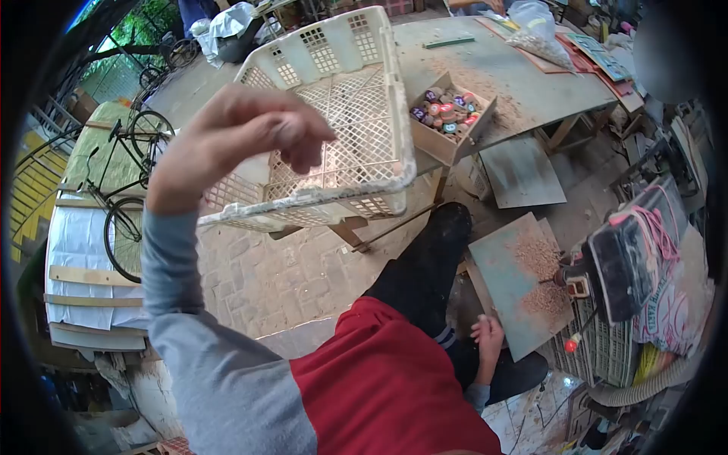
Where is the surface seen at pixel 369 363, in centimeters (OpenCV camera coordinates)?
(0.0, 14.7, 22.0)

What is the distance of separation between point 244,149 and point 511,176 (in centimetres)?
98.8

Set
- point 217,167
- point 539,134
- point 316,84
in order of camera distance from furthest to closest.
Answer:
point 539,134 > point 316,84 > point 217,167

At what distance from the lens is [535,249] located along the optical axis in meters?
0.52

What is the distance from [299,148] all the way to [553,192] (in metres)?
1.04

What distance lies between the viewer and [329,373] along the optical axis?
0.18 m

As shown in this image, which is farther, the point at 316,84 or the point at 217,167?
the point at 316,84

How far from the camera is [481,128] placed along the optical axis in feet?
1.39

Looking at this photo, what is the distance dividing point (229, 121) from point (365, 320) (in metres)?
0.45

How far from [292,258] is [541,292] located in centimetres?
114.2

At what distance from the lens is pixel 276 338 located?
1.06m

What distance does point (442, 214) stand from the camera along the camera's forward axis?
615mm

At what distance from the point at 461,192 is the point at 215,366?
1.22 meters

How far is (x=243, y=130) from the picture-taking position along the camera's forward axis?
108mm

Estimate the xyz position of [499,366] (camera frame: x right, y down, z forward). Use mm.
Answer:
(351, 377, 471)

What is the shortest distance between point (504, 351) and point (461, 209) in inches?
16.48

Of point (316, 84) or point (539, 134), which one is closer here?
point (316, 84)

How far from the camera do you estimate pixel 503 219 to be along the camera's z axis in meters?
1.03

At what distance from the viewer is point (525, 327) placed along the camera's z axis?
1.551 ft

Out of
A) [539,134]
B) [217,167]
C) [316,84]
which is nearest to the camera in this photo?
[217,167]

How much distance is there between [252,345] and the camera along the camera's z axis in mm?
220

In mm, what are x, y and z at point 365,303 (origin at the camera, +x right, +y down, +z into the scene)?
(-9, 178, 519)

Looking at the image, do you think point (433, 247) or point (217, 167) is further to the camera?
point (433, 247)
